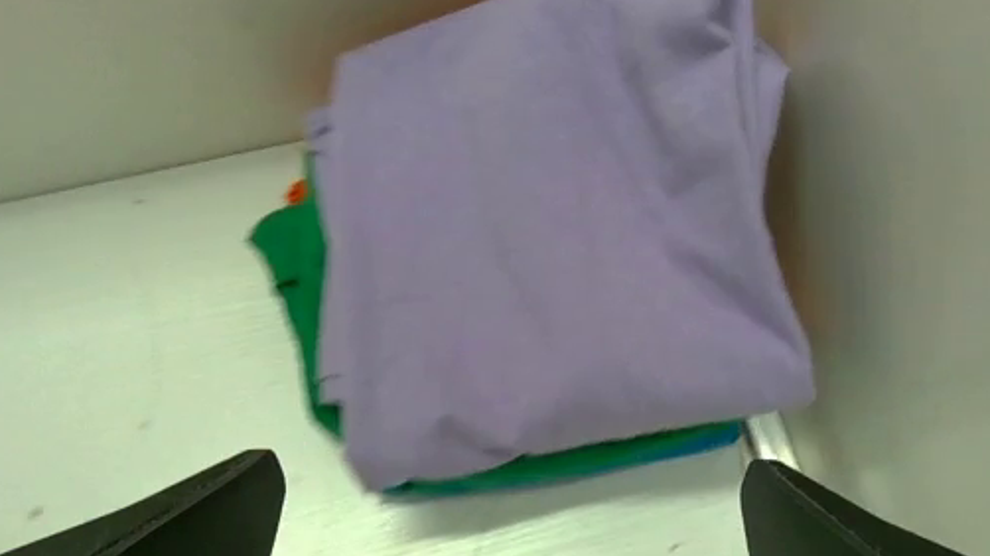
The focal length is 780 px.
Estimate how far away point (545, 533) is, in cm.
42.1
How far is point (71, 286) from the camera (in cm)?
49.0
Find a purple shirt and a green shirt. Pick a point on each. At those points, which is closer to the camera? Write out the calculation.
Purple shirt: at (561, 225), depth ≈ 36.8 cm
Green shirt: at (294, 275), depth ≈ 42.8 cm
Compare the depths: 36.8 < 42.8
Answer: purple shirt
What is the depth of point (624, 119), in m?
0.365
